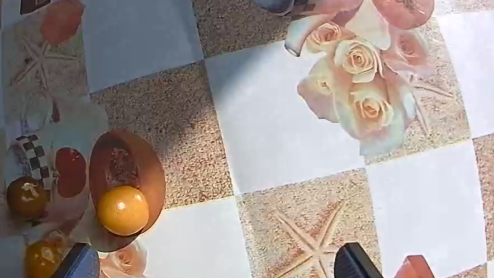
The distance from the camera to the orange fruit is 0.15 m.
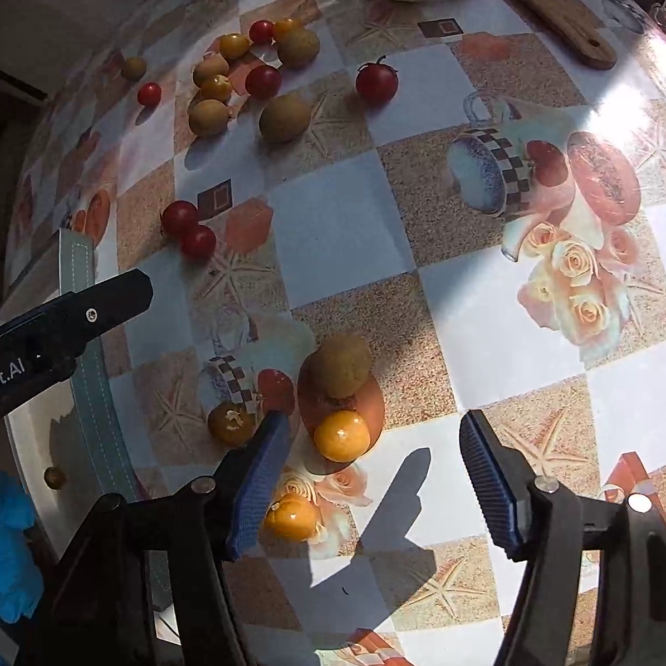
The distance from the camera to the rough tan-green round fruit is 0.13 m.
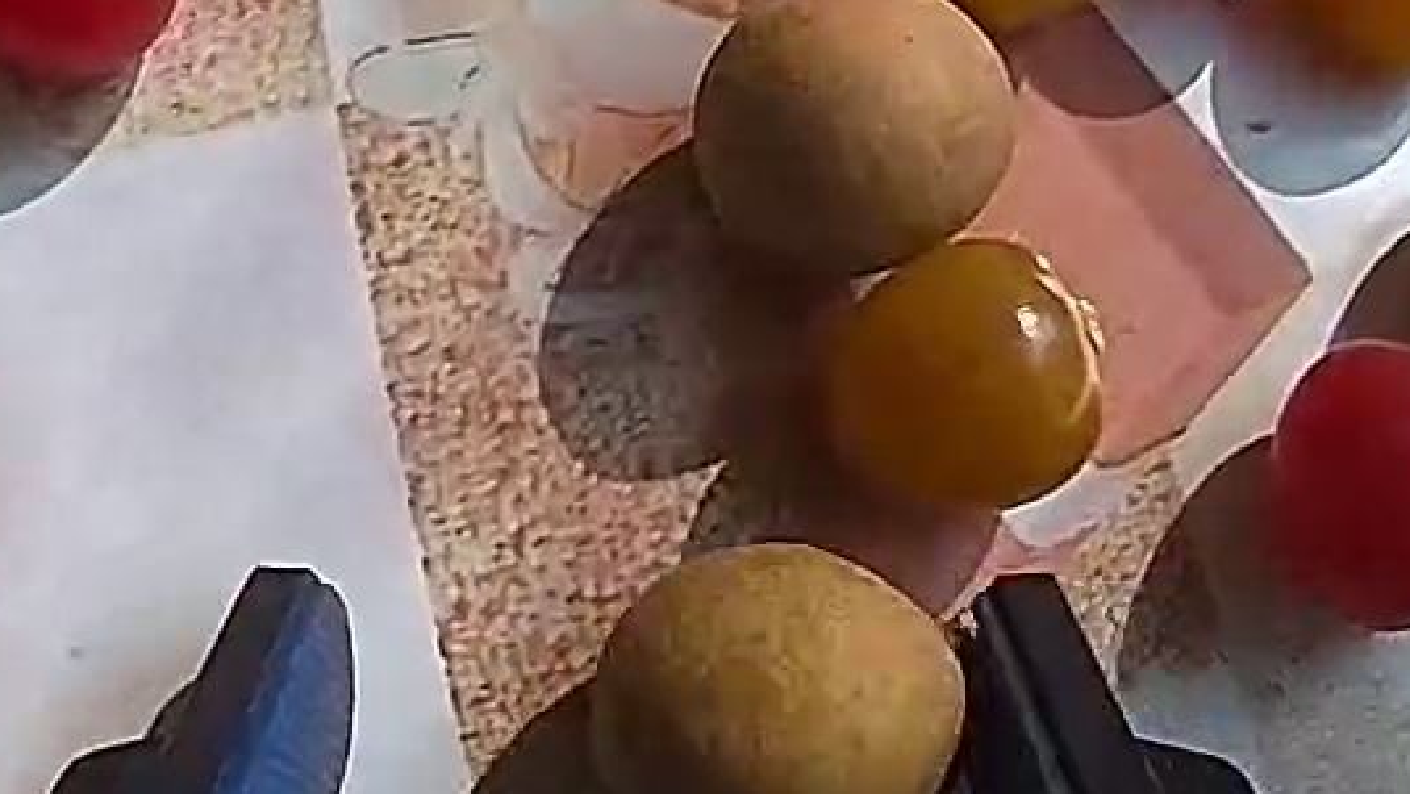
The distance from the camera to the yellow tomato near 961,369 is 0.12 m.
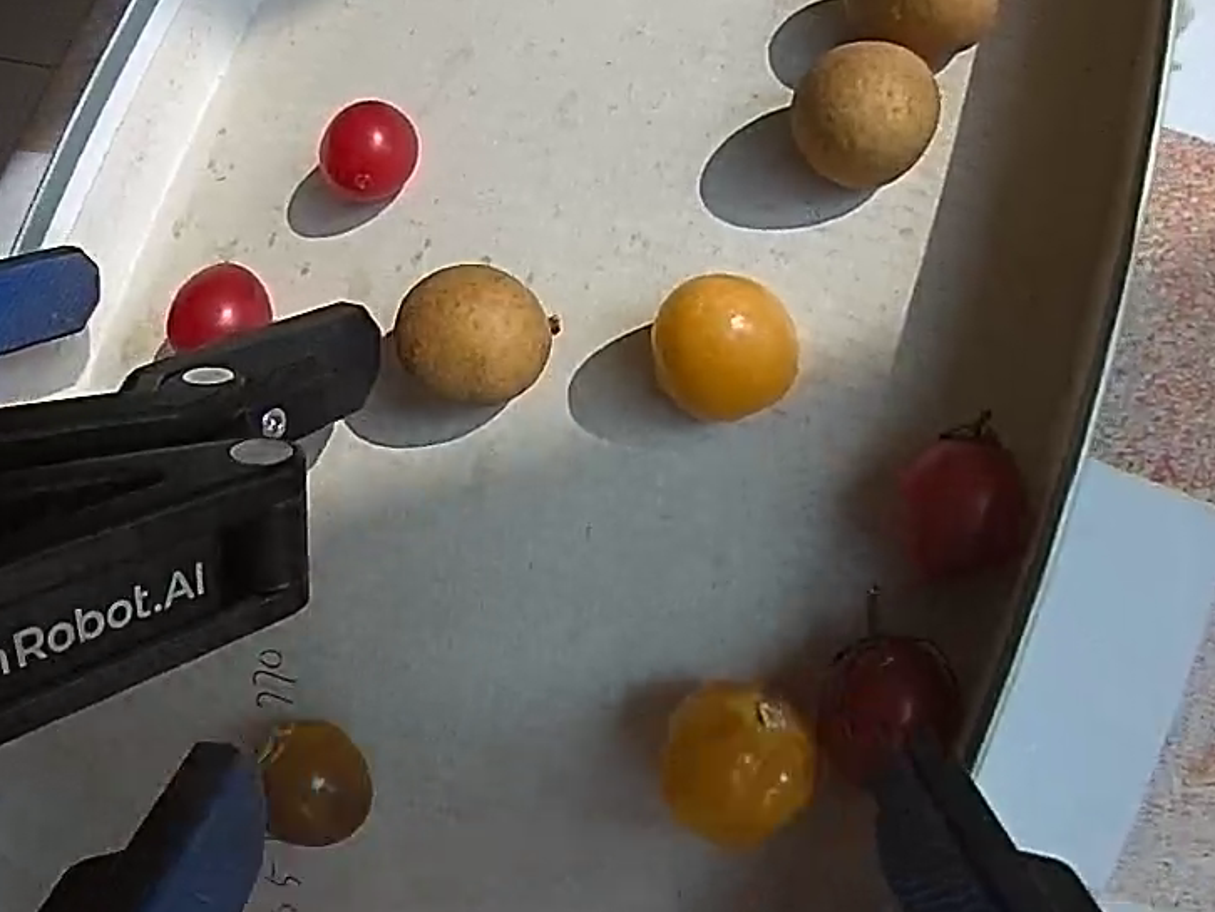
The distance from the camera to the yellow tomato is 0.14 m.
